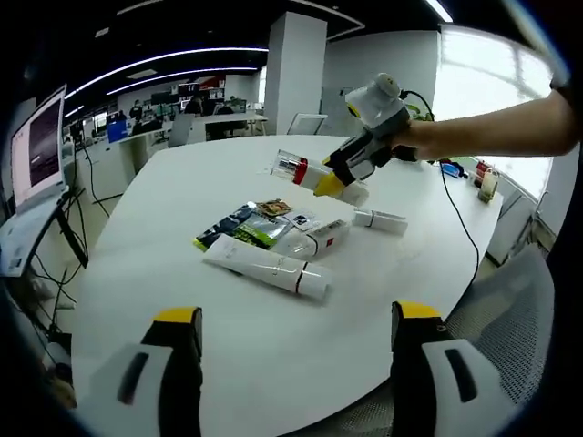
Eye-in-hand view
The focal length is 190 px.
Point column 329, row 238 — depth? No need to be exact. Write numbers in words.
three hundred nine millimetres
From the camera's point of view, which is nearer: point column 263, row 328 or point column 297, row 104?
point column 263, row 328
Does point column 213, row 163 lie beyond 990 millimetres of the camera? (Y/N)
N
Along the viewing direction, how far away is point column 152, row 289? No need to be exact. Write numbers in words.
two hundred eleven millimetres
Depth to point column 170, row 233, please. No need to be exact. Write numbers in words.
three hundred fifteen millimetres
